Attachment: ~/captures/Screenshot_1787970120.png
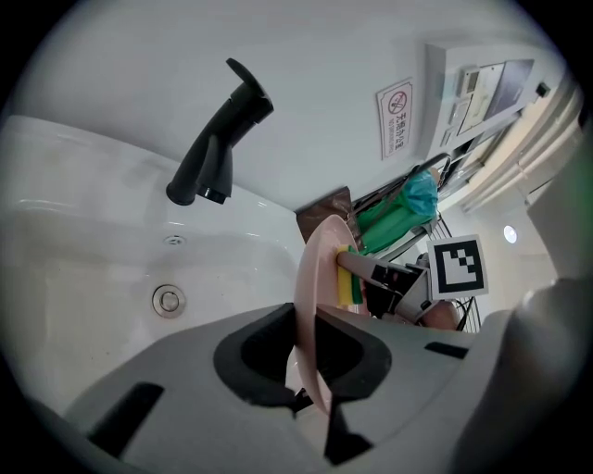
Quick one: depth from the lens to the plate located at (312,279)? About 9.9cm.
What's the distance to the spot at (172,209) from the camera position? About 16.4cm.
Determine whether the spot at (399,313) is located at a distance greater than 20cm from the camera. No.
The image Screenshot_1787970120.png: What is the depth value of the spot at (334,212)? About 51.2cm.
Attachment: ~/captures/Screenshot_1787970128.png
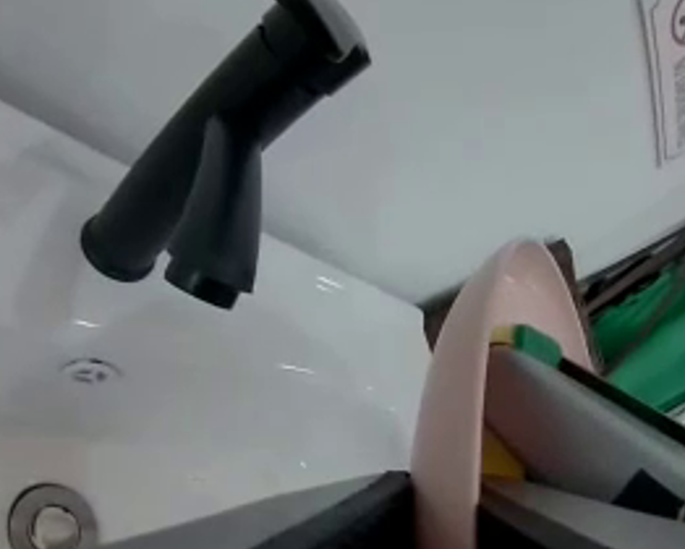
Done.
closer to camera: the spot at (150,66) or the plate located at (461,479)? The plate located at (461,479).
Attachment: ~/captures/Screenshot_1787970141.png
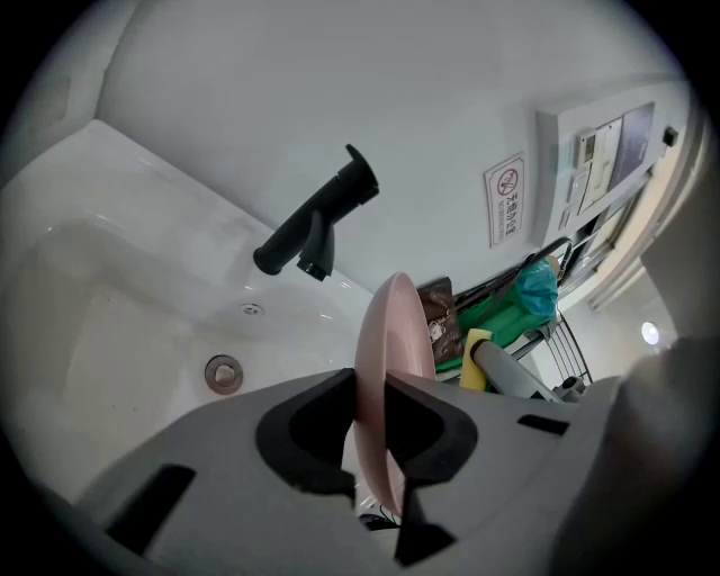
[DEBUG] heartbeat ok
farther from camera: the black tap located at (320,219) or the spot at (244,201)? The spot at (244,201).
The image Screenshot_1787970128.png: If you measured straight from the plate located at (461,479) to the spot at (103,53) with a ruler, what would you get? About 28.9cm.
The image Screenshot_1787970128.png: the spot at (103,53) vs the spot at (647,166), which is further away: The spot at (647,166).
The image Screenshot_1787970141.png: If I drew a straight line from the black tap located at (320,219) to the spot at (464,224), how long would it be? About 35.1cm.
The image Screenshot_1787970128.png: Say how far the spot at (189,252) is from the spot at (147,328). About 14.1cm.
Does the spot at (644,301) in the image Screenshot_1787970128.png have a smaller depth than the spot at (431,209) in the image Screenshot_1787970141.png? No.
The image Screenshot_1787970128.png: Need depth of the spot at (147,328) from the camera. About 23.2cm.
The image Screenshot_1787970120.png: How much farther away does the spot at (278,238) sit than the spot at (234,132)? About 25.0cm.
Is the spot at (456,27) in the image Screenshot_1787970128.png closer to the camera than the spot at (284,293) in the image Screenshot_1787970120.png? Yes.
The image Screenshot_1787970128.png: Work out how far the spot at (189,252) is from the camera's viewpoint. About 11.7cm.
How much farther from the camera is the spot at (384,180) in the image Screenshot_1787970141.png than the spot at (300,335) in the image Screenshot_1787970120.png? 16.0cm.
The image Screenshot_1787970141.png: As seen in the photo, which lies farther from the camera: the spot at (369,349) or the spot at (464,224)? The spot at (464,224).
